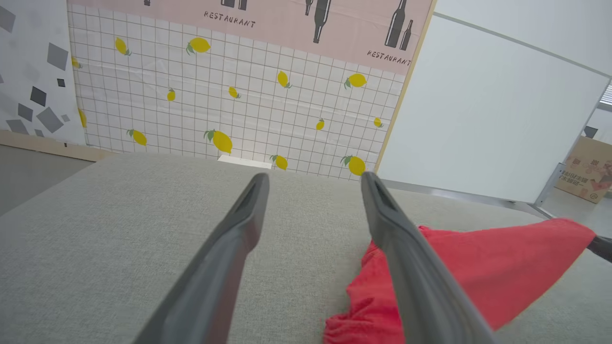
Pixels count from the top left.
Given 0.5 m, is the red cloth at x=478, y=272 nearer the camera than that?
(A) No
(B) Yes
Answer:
B
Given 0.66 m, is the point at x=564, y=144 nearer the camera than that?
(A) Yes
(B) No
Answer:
B
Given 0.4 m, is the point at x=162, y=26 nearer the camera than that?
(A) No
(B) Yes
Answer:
A
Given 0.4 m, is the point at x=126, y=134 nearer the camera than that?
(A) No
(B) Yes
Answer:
A
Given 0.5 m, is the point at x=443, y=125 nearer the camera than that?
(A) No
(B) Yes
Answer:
A
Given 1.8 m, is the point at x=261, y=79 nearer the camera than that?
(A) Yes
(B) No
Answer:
A
